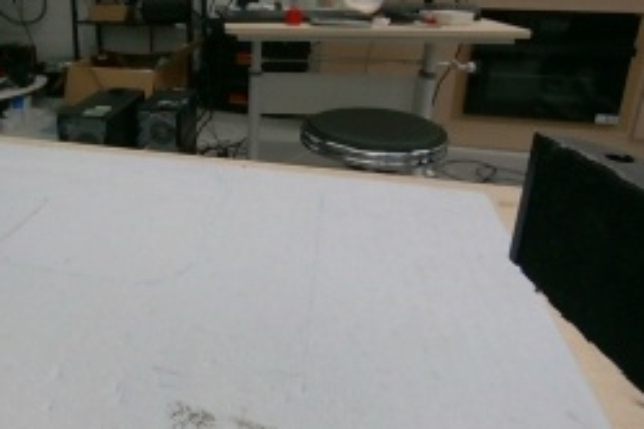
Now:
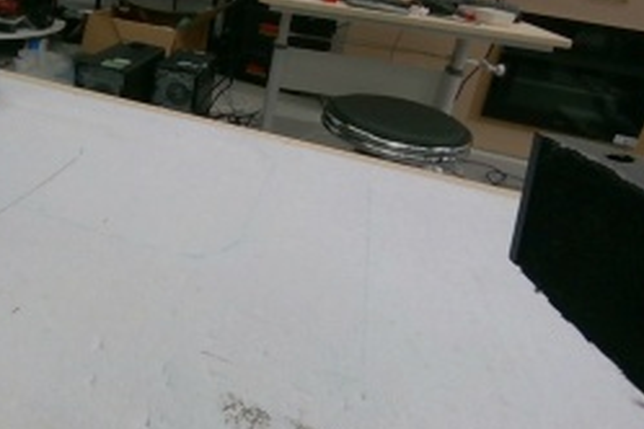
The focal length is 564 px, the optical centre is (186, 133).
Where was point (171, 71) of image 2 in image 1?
[152, 111]
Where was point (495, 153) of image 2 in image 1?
[479, 149]
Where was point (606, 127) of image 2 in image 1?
[587, 109]
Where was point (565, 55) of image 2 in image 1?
[534, 44]
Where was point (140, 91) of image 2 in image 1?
[124, 135]
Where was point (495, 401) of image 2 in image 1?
[428, 377]
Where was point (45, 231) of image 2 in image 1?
[9, 278]
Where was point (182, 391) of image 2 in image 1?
[133, 406]
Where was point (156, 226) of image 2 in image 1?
[114, 259]
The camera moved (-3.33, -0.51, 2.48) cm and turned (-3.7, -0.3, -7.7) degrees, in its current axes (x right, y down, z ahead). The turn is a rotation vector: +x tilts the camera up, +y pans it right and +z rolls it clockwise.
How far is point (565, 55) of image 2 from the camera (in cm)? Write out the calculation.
Match in image 1: (534, 44)
Lens distortion: small
Without the rotation = (534, 44) rotated by (3.7, 0.3, 7.7) degrees = (553, 55)
Disparity in x = 553 − 565 = -12 px
Pixels from centre = 553 − 186 = 367 px
Depth = (focal length × move right − pixels from centre × move ahead) / disparity = (564 × (-3.33) − 367 × 2.48) / (-12) = (-1878.12 − 910.16) / (-12) = -2788.28 / (-12) = 232.4 cm
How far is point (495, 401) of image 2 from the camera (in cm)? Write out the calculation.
Match in image 1: (428, 377)
Lens distortion: small
Without the rotation = (428, 377) rotated by (3.7, 0.3, 7.7) degrees = (393, 365)
Disparity in x = 393 − 495 = -102 px
Pixels from centre = 393 − 186 = 207 px
Depth = (focal length × move right − pixels from centre × move ahead) / disparity = (564 × (-3.33) − 207 × 2.48) / (-102) = (-1878.12 − 513.36) / (-102) = -2391.48 / (-102) = 23.4 cm
